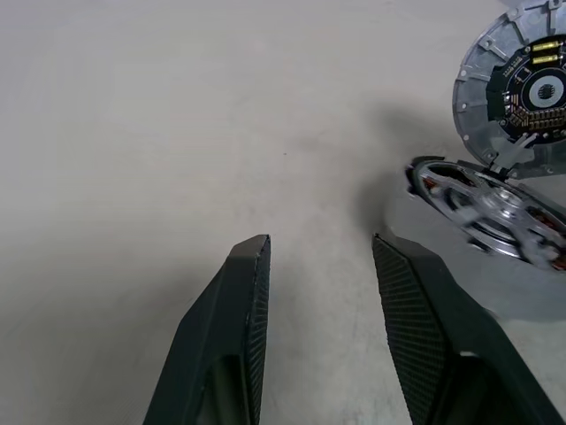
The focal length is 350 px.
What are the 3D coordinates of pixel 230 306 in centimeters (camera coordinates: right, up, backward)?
(-1.0, -1.8, -6.7)

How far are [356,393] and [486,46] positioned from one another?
149 millimetres

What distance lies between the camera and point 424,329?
6.7cm

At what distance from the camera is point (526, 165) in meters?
0.155

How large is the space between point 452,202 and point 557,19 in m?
0.082

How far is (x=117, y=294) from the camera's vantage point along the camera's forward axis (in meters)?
0.123

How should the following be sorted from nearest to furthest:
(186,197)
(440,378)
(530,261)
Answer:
(440,378), (530,261), (186,197)

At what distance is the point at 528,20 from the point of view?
0.448ft

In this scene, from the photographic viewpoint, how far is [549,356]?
137 mm

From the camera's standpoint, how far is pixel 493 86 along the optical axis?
0.490 feet

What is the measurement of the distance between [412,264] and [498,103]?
117 millimetres

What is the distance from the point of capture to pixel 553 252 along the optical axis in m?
0.125

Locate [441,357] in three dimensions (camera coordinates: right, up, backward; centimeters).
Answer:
(2.8, -2.5, -6.1)

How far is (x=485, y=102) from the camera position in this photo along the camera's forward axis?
0.153 meters

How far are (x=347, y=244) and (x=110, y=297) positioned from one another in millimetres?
102

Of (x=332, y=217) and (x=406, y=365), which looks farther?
(x=332, y=217)

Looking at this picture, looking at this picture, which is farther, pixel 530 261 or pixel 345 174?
pixel 345 174

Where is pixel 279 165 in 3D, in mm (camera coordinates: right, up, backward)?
(-2, 27, -193)

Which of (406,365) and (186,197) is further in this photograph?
(186,197)

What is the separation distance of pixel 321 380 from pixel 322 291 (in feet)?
0.118

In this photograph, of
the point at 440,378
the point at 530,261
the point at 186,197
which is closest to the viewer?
the point at 440,378

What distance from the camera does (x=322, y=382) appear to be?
0.118 meters
